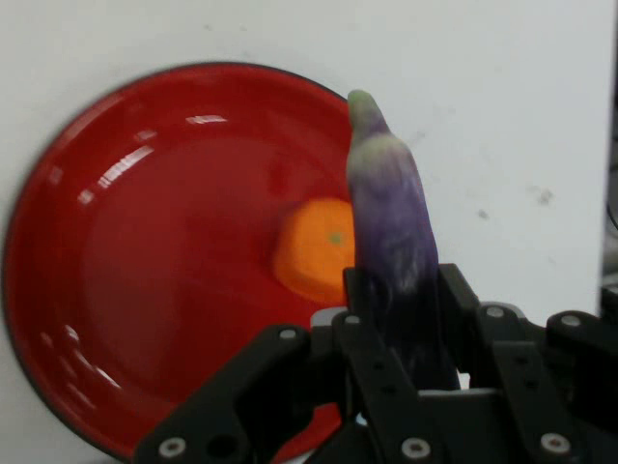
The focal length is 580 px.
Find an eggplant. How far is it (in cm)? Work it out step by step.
Pixel: (391, 243)
Edges: (355, 247), (432, 235)
Size in the image = √((432 - 355)² + (247 - 235)²) = 78 px
True size ≈ 2.6 cm
Depth = focal length · true size / size in the image = 580 · 2.6 / 78 = 19.3 cm
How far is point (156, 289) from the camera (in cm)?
35.3
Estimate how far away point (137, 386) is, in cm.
33.8
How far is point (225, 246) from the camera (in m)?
0.364
